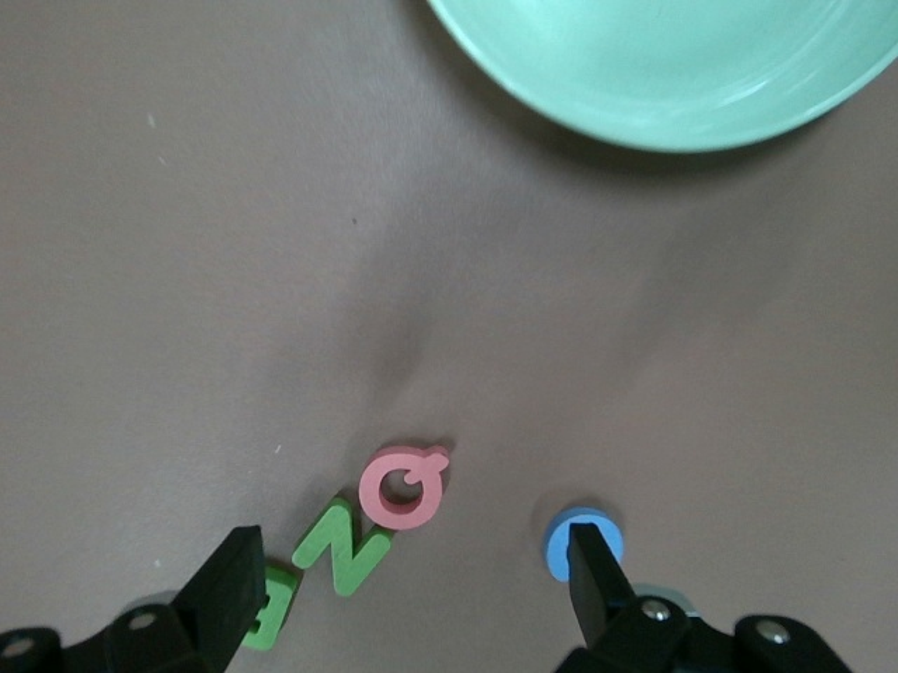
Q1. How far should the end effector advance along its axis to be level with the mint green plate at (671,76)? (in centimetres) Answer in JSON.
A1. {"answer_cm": 4.8}

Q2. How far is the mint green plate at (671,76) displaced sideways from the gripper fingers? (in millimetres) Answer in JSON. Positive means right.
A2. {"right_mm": 91}

